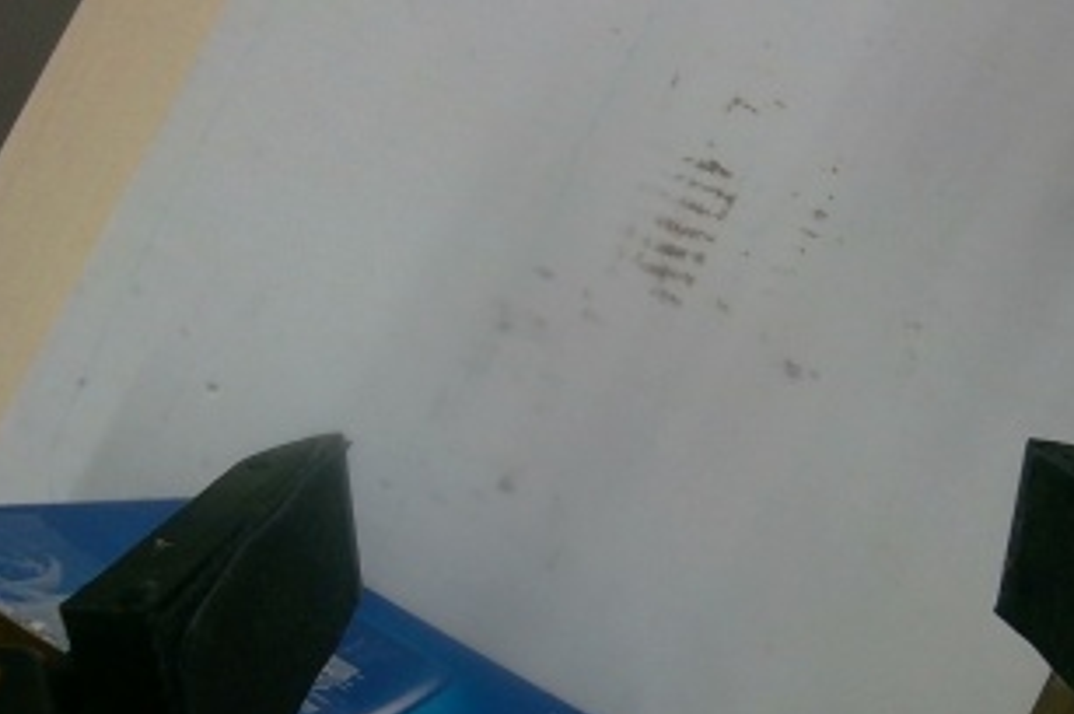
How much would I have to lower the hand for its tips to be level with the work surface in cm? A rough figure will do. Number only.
24
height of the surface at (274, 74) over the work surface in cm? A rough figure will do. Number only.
0
